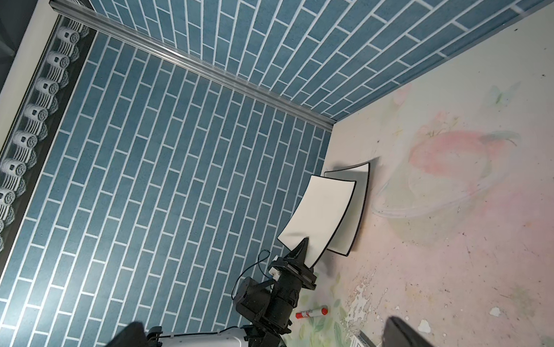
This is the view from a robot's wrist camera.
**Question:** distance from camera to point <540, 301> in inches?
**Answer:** 11.0 inches

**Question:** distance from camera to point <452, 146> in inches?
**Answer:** 17.6 inches

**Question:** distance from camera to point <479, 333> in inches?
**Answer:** 12.4 inches

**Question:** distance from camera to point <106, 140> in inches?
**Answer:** 28.8 inches

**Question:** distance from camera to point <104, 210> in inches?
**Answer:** 27.9 inches

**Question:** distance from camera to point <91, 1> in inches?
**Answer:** 27.8 inches

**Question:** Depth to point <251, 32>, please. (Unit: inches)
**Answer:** 25.4 inches

